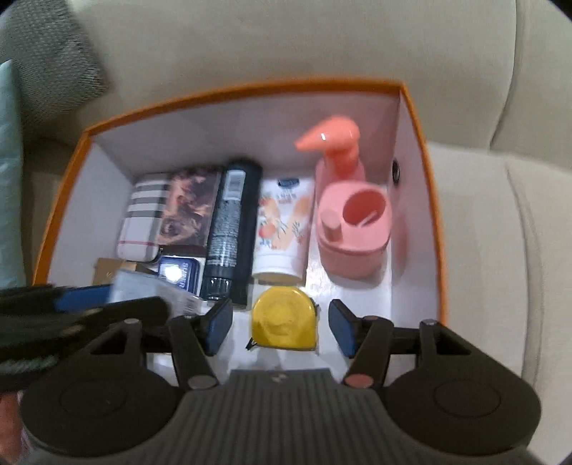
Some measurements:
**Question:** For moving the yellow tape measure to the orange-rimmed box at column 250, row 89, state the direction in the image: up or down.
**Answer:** up

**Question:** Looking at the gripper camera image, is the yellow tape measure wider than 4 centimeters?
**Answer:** yes

